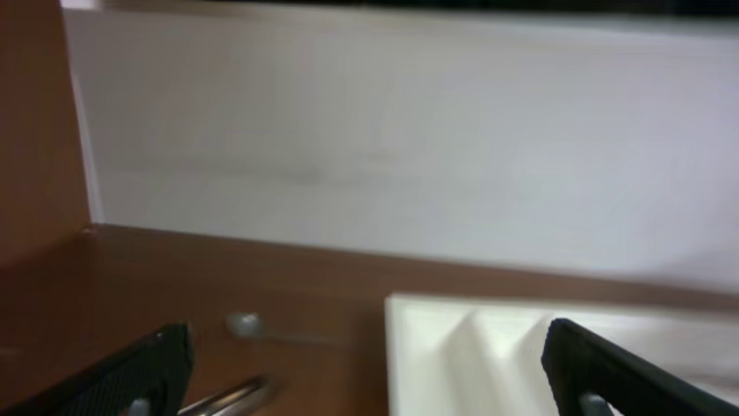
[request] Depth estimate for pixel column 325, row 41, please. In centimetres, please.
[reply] Approx. 56.0 centimeters
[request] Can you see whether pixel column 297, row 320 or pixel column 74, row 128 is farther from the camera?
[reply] Pixel column 74, row 128
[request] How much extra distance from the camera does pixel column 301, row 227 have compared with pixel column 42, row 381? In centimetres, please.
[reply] Approx. 30.6 centimeters
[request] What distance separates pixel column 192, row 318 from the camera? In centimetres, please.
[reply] Approx. 45.0 centimeters
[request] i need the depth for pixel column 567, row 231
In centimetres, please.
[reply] Approx. 61.3 centimeters
